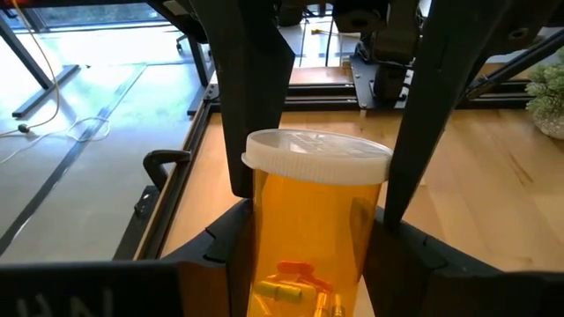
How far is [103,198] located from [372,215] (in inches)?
71.63

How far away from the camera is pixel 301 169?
7.4 centimetres

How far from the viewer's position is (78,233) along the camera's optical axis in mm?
1405

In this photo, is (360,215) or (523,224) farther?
(523,224)

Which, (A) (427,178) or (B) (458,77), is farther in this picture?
(A) (427,178)

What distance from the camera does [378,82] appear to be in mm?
578

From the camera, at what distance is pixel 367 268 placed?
0.09 meters

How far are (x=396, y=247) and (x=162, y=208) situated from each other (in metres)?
0.46

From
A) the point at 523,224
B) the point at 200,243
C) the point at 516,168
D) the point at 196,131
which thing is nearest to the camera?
the point at 200,243

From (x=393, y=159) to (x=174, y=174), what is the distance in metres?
0.50

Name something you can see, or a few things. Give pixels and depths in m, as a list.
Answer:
- orange bottle [310,233]: 0.080 m

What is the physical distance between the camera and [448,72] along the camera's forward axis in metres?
0.07

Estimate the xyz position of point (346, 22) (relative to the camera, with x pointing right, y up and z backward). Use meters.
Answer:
(0.032, 0.070, -0.144)

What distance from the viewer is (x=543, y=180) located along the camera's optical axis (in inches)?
18.56

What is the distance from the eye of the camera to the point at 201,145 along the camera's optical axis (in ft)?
1.96

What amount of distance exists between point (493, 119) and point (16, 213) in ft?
7.01

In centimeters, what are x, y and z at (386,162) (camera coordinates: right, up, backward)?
(2.8, 0.0, -7.9)

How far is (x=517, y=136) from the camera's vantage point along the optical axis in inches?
21.88
